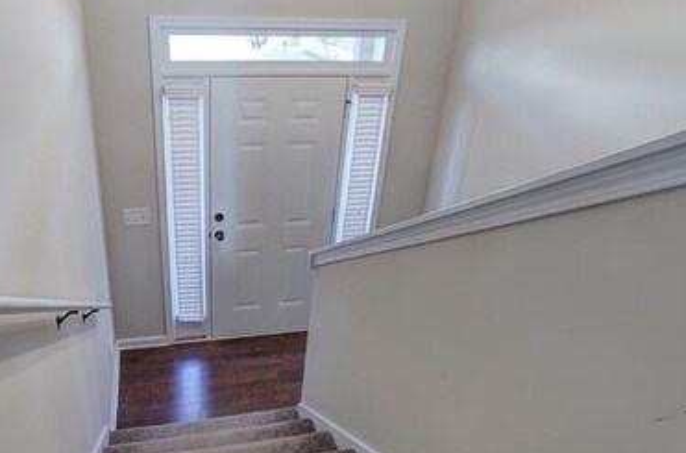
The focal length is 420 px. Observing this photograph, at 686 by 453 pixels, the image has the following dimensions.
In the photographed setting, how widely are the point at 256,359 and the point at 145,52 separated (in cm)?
243

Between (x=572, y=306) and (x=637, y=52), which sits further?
(x=637, y=52)

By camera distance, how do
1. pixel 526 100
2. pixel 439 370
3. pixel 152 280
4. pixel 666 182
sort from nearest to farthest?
pixel 666 182
pixel 439 370
pixel 526 100
pixel 152 280

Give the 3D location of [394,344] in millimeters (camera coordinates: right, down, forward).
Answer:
(144, 401, 1542)

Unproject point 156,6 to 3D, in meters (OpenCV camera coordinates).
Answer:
(-1.17, -1.37, 2.39)

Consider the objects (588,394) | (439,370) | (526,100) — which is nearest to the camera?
(588,394)

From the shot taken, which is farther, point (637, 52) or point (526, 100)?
point (526, 100)

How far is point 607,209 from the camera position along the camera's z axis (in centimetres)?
88

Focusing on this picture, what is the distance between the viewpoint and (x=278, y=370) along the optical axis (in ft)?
10.9

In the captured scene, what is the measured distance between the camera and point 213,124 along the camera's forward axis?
2.83 meters

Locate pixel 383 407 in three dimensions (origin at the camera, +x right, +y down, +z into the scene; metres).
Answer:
(0.11, 0.65, 1.62)

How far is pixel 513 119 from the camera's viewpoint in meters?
2.75

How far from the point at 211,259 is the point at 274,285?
604mm

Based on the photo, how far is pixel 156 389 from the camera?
2.92m

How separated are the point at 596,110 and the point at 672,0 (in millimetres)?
472

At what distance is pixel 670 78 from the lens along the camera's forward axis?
6.40 ft

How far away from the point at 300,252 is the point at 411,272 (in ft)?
7.13

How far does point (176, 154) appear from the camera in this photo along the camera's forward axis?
282 cm

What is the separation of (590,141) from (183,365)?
9.67 ft

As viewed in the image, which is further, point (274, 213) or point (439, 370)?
point (274, 213)

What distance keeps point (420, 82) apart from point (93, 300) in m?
2.68

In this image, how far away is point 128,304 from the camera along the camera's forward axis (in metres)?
3.11

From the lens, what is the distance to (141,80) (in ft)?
8.32
